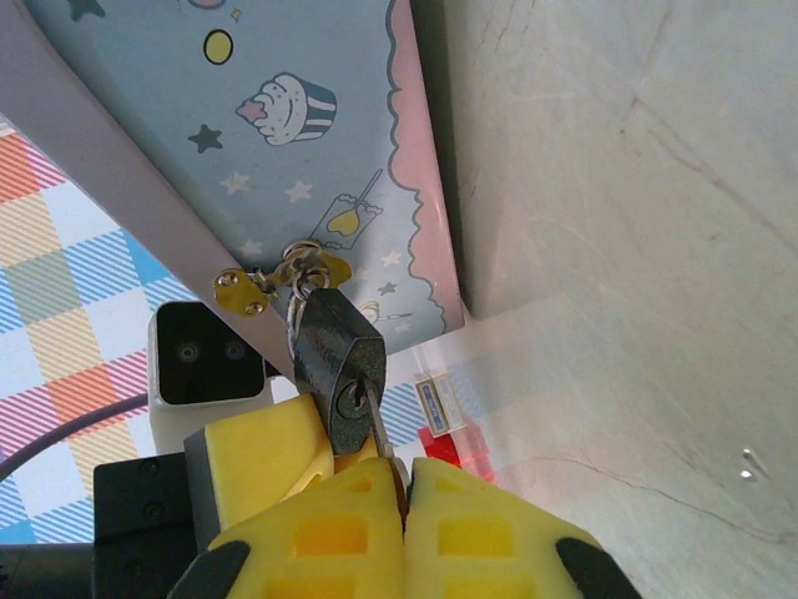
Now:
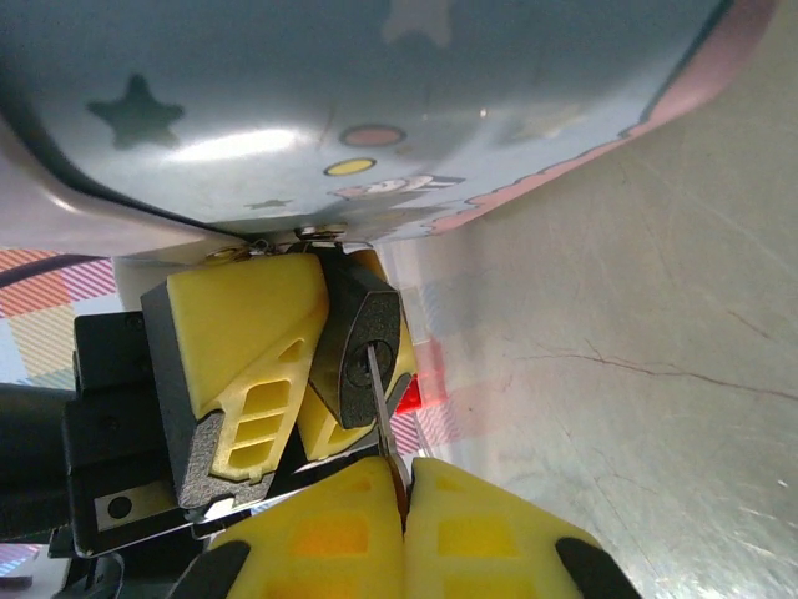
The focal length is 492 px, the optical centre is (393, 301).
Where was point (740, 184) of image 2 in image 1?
[643, 346]
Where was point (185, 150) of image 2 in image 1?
moved
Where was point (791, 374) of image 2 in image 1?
[713, 499]
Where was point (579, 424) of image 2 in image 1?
[593, 524]
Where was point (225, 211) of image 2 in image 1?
moved
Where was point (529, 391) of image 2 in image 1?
[550, 488]
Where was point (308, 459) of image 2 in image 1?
hidden
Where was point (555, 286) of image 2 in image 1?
[548, 398]
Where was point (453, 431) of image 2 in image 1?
hidden
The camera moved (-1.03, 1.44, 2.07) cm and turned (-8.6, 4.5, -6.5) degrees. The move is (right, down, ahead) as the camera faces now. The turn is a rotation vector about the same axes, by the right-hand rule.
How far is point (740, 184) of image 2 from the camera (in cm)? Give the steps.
Same point in image 1: (643, 346)
Lens distortion: small
Corrected for the turn = (643, 346) rotated by (8.6, -4.5, 6.5) degrees = (593, 297)
Parallax in x = 593 − 740 = -147 px
Pixels from centre = 593 − 393 = 200 px
Depth = (focal length × move right − pixels from centre × move ahead) / parallax = (492 × (-1.03) − 200 × 2.07) / (-147) = (-506.76 − 414) / (-147) = -920.76 / (-147) = 6.3 cm
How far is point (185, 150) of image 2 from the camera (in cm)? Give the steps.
Same point in image 1: it moved, so can't triangulate
Estimated depth ≈ 4.9 cm
